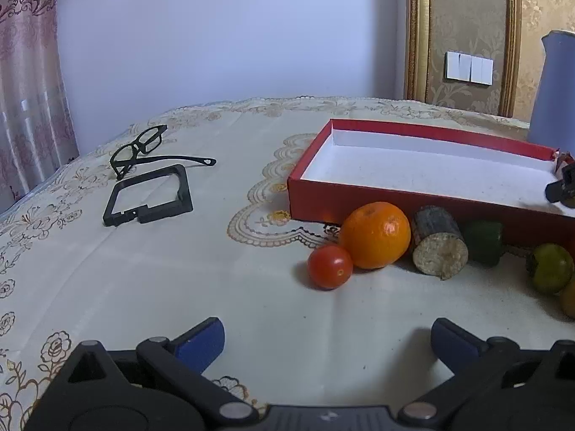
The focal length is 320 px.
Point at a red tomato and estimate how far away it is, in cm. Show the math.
Pixel: (330, 267)
Endpoints: (308, 275), (351, 258)
Apparent size = sqrt((351 - 308)^2 + (275 - 258)^2) = 46 px
True size: about 2.6 cm
Depth = focal length * true size / apparent size = 320 * 2.6 / 46 = 18.1 cm
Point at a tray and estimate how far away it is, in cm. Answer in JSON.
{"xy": [321, 197], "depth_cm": 22.3}
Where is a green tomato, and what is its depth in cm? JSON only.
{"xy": [550, 267], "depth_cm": 16.0}
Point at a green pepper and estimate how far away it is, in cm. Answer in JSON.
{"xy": [483, 239], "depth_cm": 18.9}
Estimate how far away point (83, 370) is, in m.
0.065
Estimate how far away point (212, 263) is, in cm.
20.0
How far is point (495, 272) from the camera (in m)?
0.192
